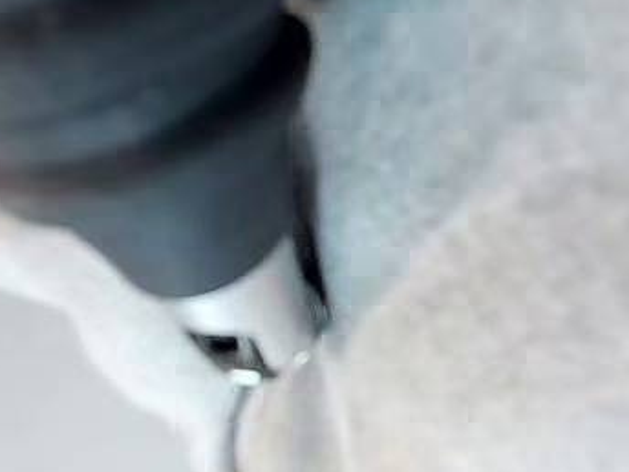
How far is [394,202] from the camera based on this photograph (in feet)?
0.27

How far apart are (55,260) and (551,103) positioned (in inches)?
3.32

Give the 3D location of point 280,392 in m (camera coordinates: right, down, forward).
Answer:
(-0.006, 0.028, 0.100)

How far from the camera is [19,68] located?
0.06m

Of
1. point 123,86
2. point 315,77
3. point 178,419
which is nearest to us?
point 123,86

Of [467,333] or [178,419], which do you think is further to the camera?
[178,419]

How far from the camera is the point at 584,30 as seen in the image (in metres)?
0.07

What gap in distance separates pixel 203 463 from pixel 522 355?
73mm

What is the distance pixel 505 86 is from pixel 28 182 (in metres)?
0.07

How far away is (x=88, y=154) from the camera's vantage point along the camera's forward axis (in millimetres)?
71

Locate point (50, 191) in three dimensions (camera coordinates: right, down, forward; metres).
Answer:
(-0.037, -0.006, 0.075)

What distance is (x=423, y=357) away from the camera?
0.08m

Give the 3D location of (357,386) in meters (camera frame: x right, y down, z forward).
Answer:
(0.007, 0.024, 0.089)

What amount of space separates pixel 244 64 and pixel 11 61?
2.7 centimetres

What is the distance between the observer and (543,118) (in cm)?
7.1

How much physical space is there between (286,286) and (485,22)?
0.05m

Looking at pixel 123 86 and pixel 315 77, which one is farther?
pixel 315 77

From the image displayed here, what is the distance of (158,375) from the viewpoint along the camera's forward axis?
0.348 feet

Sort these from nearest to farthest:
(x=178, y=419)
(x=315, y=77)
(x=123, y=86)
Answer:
(x=123, y=86)
(x=315, y=77)
(x=178, y=419)

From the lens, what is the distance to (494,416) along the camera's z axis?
0.240ft

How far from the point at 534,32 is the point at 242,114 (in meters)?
0.04

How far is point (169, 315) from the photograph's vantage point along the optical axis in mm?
95
